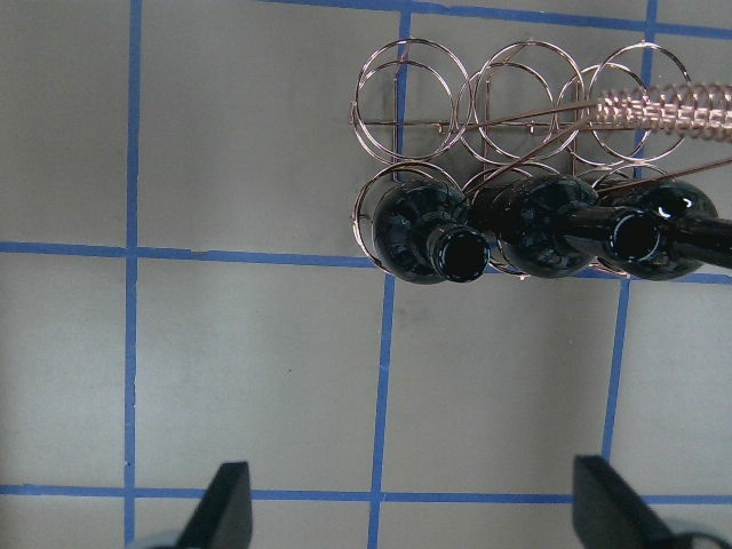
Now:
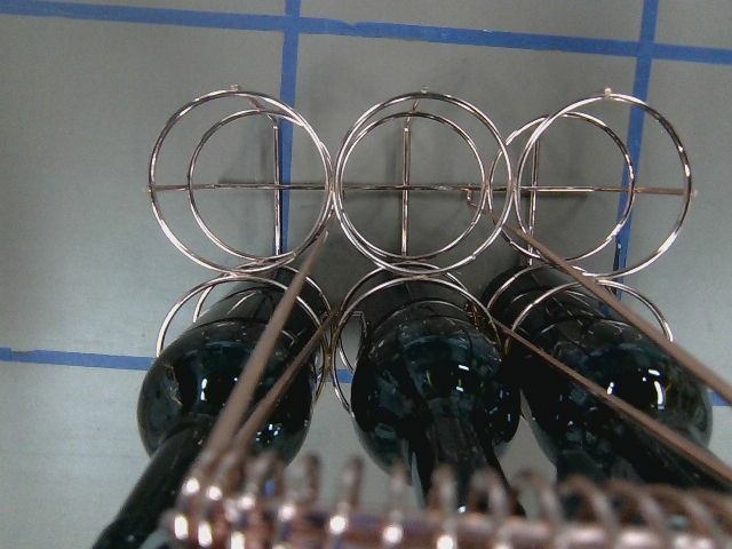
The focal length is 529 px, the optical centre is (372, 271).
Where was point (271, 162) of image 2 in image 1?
[391, 106]
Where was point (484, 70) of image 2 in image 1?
[541, 40]
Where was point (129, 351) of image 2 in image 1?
[283, 250]
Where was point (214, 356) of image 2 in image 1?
[422, 196]
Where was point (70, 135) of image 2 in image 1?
[243, 87]
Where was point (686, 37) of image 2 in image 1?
[677, 17]
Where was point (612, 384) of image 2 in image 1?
[659, 207]
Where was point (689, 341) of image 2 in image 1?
hidden
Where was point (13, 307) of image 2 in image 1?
[194, 217]
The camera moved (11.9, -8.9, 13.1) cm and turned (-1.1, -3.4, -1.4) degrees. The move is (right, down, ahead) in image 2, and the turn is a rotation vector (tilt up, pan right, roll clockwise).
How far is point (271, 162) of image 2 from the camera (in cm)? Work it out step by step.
In image 1: (391, 106)
Lens distortion: small
With the camera's turn undone = (391, 106) rotated by (1.1, 3.4, 1.4) degrees = (427, 95)
Shift in x = 427 − 271 = 156 px
Pixels from centre = 427 − 372 = 55 px
Depth = (focal length × move right − pixels from centre × move ahead) ÷ shift = (529 × 11.9 − 55 × 13.1) ÷ 156 = (6295.1 − 720.5) ÷ 156 = 5574.6 ÷ 156 = 35.7 cm
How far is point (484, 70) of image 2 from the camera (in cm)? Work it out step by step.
In image 1: (541, 40)
Lens distortion: small
With the camera's turn undone = (541, 40) rotated by (1.1, 3.4, 1.4) degrees = (584, 27)
Shift in x = 584 − 484 = 100 px
Pixels from centre = 584 − 372 = 212 px
Depth = (focal length × move right − pixels from centre × move ahead) ÷ shift = (529 × 11.9 − 212 × 13.1) ÷ 100 = (6295.1 − 2777.2) ÷ 100 = 3517.9 ÷ 100 = 35.2 cm
